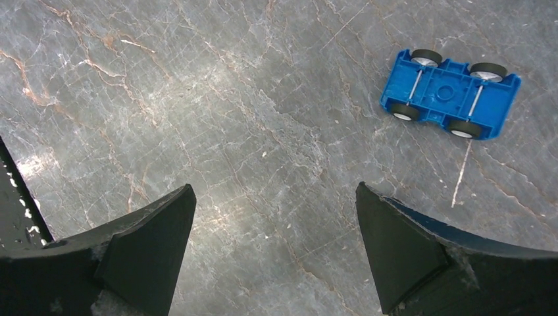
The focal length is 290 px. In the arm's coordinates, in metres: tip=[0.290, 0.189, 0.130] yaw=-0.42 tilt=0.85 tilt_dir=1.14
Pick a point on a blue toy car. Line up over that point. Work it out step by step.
Blue toy car: pixel (450, 95)
Where the gripper would land: (274, 171)
Gap right in the image ≈ 0.148 m
Gap up in the image ≈ 0.066 m
Image right, in the arm's axes = (cos(yaw), sin(yaw)) = (cos(-0.42), sin(-0.42)) = (0.913, -0.408)
Image up, in the arm's axes = (-sin(yaw), cos(yaw)) = (0.408, 0.913)
Move = gap right · image right + gap up · image up = 0.148 · (0.913, -0.408) + 0.066 · (0.408, 0.913) = (0.162, 0.000) m
New position = tip + move = (0.290, 0.189) + (0.162, 0.000) = (0.452, 0.189) m
Length of the move = √(0.162² + 0.000²) = 0.162 m
Lined up already (within 0.02 m)? 0.162 ≥ 0.02, so no
